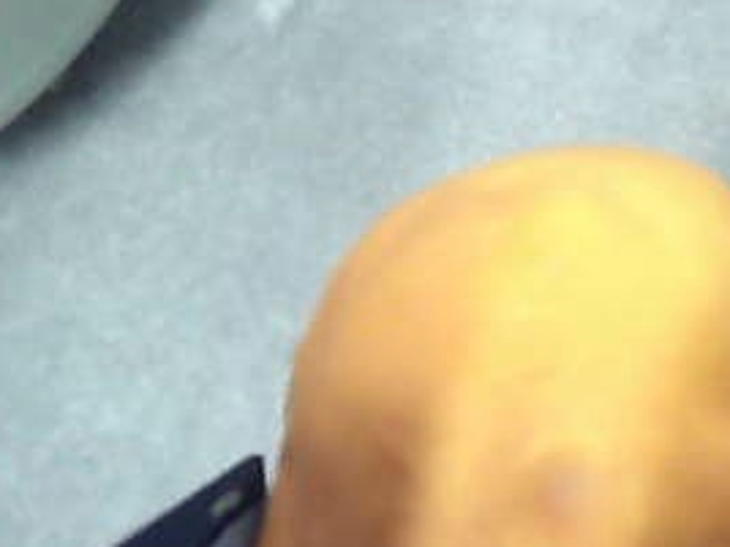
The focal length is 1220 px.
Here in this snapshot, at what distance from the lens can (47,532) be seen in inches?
11.71

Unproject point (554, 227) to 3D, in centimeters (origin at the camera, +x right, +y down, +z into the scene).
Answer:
(1.7, -0.4, 11.2)

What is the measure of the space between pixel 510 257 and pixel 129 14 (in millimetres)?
214

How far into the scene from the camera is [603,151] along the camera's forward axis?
125 millimetres

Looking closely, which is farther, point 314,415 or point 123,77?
point 123,77

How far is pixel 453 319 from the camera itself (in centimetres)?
10.9

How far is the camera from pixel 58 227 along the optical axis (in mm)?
304

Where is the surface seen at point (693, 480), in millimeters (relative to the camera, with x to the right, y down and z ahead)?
(28, 18, 105)

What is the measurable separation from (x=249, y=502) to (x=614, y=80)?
170 mm

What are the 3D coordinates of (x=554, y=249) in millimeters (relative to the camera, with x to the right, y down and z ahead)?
(17, -2, 111)

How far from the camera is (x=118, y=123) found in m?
0.303

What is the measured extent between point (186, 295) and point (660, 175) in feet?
0.618

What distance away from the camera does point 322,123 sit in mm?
292

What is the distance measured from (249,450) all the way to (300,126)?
76 millimetres

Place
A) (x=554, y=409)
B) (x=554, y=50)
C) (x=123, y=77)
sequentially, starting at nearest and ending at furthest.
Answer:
(x=554, y=409) < (x=554, y=50) < (x=123, y=77)

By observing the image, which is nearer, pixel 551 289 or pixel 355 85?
pixel 551 289

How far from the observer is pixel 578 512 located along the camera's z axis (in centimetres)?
10.1

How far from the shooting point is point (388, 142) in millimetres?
288

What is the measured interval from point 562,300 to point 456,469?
0.017 metres

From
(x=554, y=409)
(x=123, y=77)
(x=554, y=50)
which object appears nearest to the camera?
(x=554, y=409)

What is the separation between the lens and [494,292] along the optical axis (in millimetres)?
109
